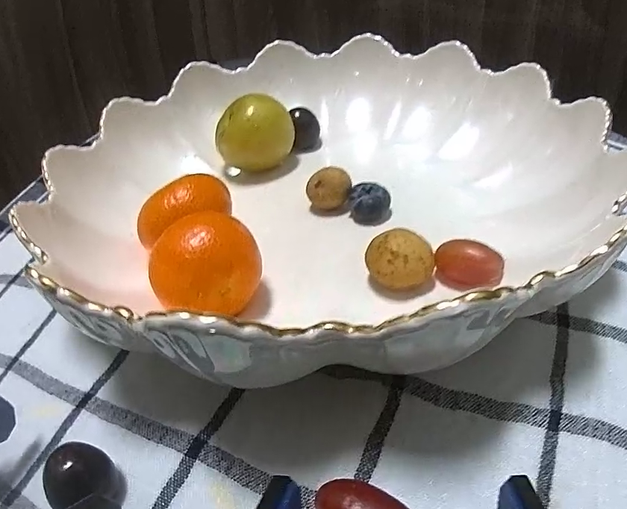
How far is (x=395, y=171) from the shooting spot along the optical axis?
0.899 feet

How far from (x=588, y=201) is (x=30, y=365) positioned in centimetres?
26.2

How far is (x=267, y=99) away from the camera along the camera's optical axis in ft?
0.862

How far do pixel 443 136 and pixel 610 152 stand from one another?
11.9 centimetres

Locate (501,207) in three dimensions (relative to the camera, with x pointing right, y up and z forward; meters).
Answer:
(0.095, 0.027, 0.224)

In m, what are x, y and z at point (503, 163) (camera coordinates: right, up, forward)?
(0.104, 0.056, 0.242)

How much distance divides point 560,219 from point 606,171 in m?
0.031

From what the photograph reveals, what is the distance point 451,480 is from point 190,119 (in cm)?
26.3

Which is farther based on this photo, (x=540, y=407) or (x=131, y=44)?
(x=131, y=44)

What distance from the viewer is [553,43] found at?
22.32 inches

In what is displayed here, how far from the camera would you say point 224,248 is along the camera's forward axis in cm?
16.7

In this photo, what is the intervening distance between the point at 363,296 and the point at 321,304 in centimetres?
1.7

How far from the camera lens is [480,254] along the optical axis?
0.176m

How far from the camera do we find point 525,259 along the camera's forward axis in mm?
176

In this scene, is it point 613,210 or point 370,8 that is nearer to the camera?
point 613,210

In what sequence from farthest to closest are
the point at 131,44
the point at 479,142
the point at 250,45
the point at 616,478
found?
the point at 131,44 > the point at 250,45 > the point at 479,142 > the point at 616,478

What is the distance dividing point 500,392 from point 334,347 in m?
0.078

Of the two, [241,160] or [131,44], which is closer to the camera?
[241,160]

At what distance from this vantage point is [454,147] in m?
0.271

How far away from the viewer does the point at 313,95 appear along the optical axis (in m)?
0.314

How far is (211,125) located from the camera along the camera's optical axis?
299 millimetres

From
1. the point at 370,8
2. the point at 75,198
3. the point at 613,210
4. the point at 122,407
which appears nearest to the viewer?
the point at 613,210

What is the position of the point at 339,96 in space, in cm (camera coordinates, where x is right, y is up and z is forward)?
(1.5, 11.2, 31.1)
